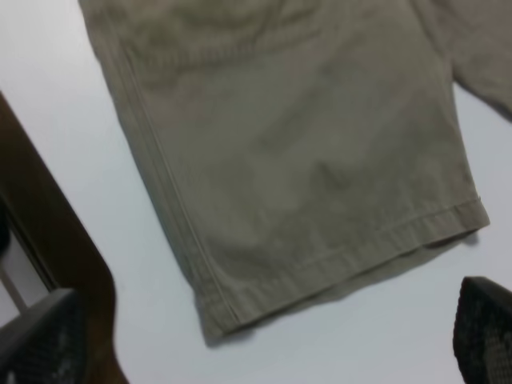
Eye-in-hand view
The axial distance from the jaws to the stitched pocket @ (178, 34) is 25.5 centimetres.
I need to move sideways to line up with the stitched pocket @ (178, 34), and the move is 5.6 centimetres to the left.
